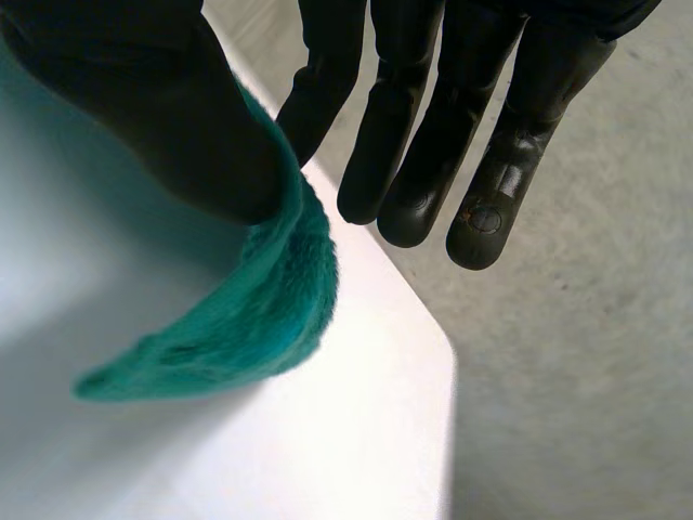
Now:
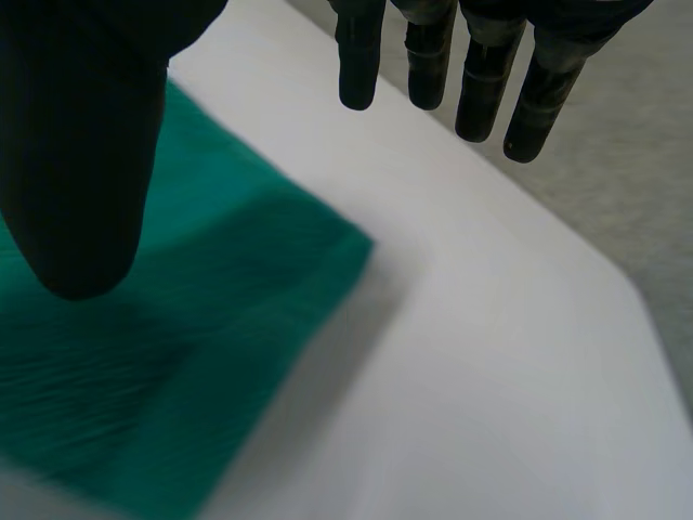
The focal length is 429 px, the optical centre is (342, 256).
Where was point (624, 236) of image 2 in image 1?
[457, 315]
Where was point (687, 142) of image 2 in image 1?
[503, 261]
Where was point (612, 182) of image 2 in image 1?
[455, 275]
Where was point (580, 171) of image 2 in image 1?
[436, 262]
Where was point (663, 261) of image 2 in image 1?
[478, 339]
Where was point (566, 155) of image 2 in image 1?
[429, 248]
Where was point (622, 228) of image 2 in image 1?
[456, 309]
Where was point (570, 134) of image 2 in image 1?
[434, 235]
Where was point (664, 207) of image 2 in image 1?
[484, 301]
